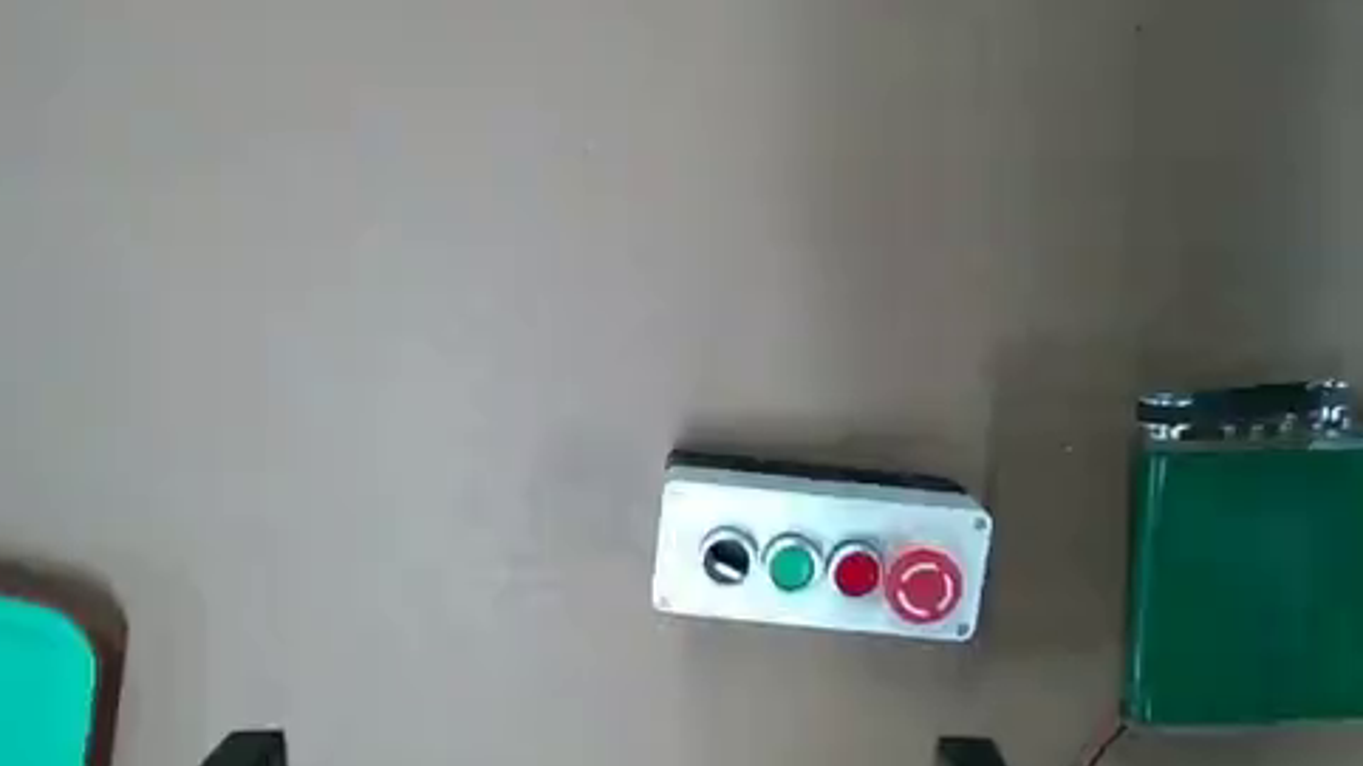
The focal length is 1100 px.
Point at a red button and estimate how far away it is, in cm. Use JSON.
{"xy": [920, 580], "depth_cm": 55.1}
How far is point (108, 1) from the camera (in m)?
0.576
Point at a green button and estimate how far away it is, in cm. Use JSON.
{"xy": [790, 566], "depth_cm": 55.7}
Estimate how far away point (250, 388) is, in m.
0.617
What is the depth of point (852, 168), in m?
0.594
